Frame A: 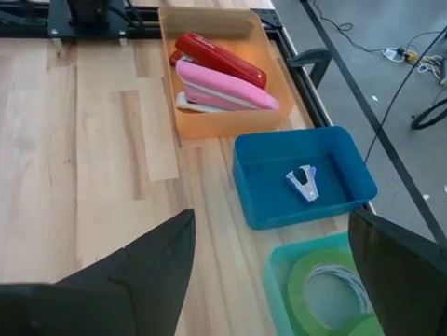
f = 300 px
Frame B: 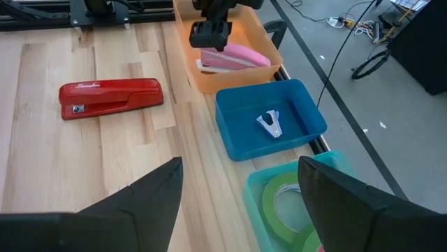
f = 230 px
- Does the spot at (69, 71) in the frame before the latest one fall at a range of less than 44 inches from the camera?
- Yep
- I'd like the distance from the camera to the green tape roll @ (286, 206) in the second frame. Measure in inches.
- About 15.4 inches
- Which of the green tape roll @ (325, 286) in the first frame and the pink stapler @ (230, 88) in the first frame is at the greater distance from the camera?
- The pink stapler
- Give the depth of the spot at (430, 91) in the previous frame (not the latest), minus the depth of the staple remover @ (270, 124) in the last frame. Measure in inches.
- 61.6 inches
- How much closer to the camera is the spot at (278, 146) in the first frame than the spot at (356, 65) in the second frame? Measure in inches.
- 58.1 inches
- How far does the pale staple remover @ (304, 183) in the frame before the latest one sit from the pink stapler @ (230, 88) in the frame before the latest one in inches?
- About 7.3 inches
